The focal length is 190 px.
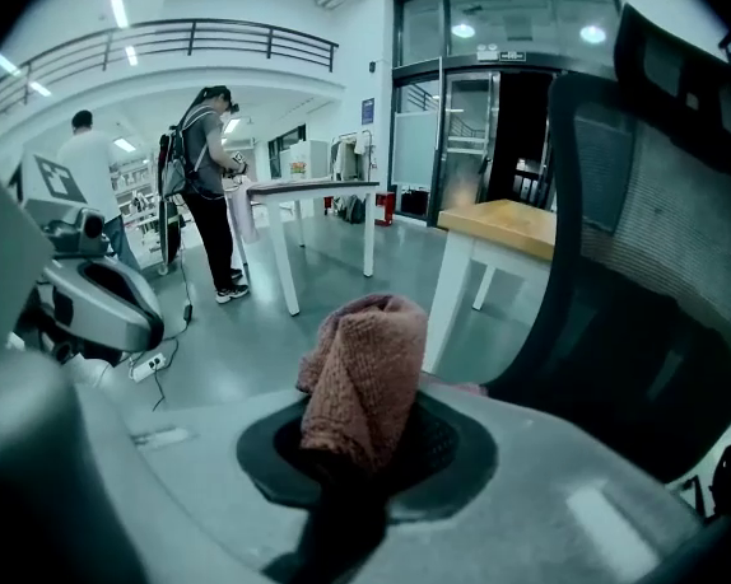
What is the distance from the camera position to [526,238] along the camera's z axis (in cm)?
21.7

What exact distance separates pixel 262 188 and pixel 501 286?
188.8 cm

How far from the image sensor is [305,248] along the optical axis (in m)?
2.138

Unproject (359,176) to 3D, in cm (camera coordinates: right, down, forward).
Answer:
(-10.8, -200.9, 302.5)

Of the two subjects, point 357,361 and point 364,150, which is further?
point 364,150

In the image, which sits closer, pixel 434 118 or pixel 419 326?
pixel 419 326

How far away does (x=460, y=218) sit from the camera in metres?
0.279

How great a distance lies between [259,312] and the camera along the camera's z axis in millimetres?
1216

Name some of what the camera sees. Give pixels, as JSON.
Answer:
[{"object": "office chair", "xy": [656, 234]}]

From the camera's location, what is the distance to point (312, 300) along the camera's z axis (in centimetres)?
132.6

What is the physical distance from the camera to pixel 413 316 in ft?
0.290

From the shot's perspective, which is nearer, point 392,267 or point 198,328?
point 198,328

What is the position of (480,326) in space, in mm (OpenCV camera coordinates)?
(726, 223, 1102)

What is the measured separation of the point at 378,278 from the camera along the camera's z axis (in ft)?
5.262

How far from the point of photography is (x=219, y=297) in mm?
1274

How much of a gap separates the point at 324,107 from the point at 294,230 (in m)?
2.879

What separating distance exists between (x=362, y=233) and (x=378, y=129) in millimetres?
1779

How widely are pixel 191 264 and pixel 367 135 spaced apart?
3.122 meters
